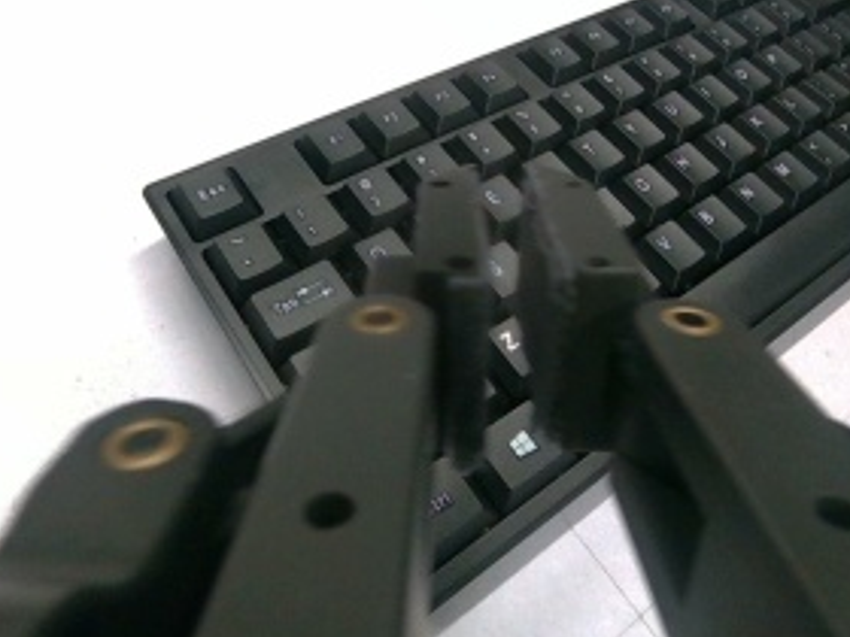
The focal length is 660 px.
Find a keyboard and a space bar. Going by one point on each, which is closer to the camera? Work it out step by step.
Keyboard: pixel (781, 101), depth ≈ 22.5 cm
Space bar: pixel (775, 268), depth ≈ 18.6 cm
Compare the depths: 18.6 < 22.5
Closer to the camera: space bar
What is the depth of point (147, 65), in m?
0.223
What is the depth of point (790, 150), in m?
0.214
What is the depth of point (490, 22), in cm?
26.4
